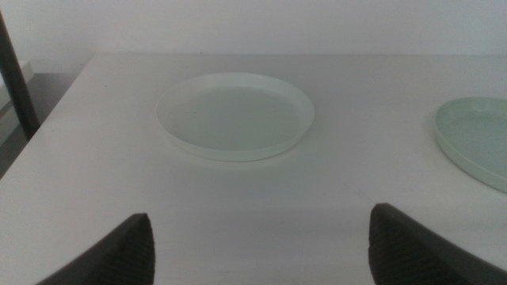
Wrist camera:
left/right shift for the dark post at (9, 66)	Left by 9.8 in
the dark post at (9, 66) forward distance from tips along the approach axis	10.5 in
